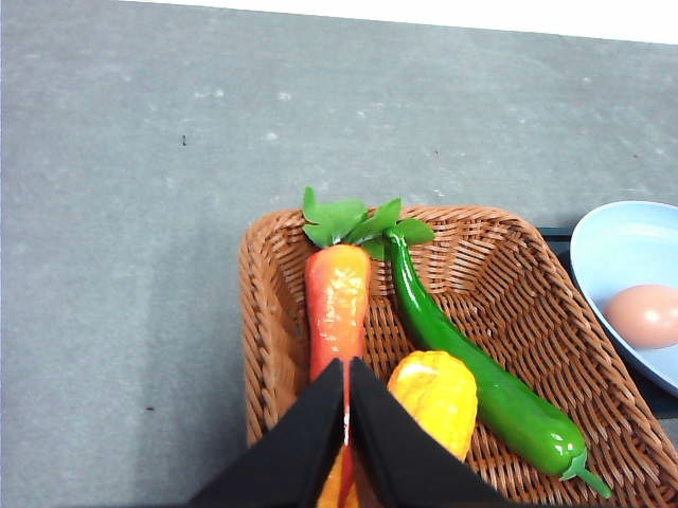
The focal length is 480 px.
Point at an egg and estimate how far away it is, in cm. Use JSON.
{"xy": [646, 315], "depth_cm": 33.0}
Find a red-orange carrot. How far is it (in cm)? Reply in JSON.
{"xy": [336, 306], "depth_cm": 26.1}
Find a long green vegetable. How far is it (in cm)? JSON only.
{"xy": [481, 379], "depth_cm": 27.1}
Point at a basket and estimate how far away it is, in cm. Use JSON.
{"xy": [271, 329], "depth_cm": 24.3}
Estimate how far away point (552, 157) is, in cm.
50.7
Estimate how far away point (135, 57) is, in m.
0.517
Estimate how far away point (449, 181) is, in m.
0.454
